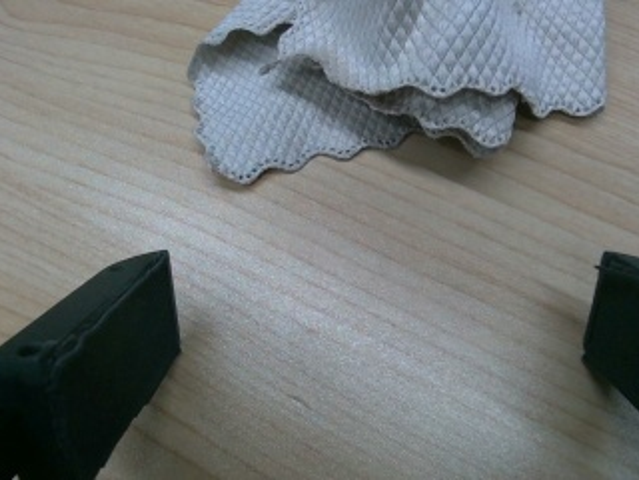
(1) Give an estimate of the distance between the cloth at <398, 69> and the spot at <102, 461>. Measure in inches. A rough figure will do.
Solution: Just about 4 in.
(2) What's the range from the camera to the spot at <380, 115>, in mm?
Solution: I'd estimate 121 mm.
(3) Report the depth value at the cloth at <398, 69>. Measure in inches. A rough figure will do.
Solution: Looks like 4 in.
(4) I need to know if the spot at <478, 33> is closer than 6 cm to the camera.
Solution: nope
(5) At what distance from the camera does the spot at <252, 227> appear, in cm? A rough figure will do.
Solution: 11 cm from the camera.
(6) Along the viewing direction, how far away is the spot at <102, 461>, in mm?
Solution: It's 64 mm away.
